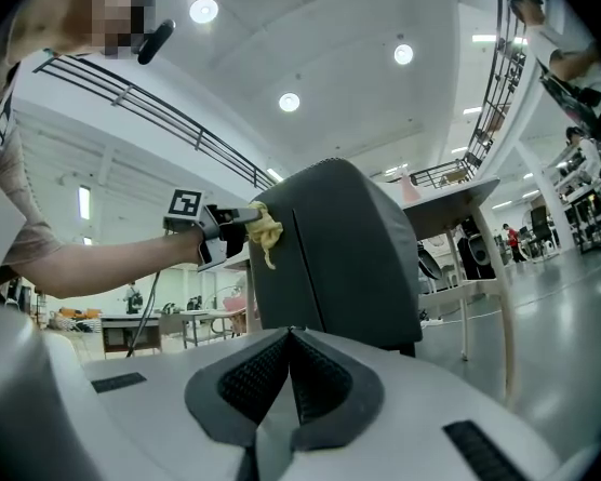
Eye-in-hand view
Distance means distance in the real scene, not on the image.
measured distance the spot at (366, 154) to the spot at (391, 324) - 792.2 centimetres
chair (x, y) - (346, 252)
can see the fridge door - NO
